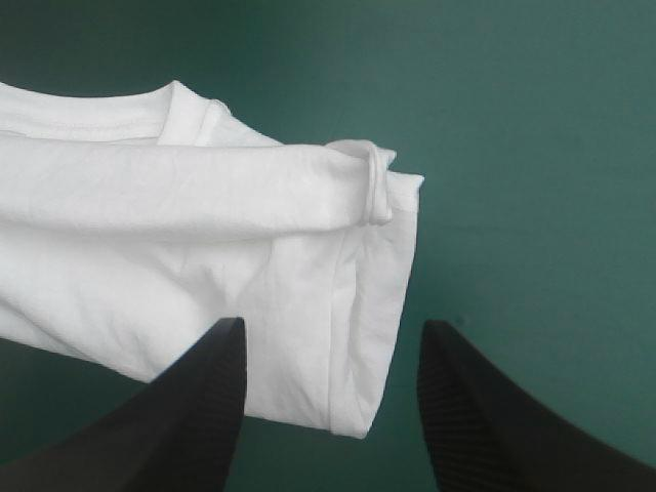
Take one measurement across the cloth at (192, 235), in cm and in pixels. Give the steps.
Physical size ≈ 14.5 cm
Edge pixels: (146, 380), (231, 114)
Size in pixels = √((231 - 146)² + (380 - 114)²) = 279 px
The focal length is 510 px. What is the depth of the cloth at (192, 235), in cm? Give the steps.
Distance from the camera = focal length × physical size / size in pixels = 510 × 14.5 / 279 = 26.5 cm
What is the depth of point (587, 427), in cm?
24.2
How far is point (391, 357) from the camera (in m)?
0.255
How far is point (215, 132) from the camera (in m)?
0.247
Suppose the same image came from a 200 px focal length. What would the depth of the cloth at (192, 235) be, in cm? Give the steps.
Distance from the camera = focal length × physical size / size in pixels = 200 × 14.5 / 279 = 10.4 cm
